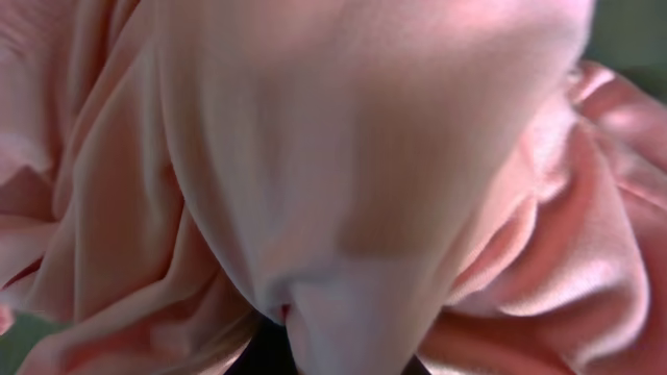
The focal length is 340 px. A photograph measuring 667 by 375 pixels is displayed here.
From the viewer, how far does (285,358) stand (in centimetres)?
5.7
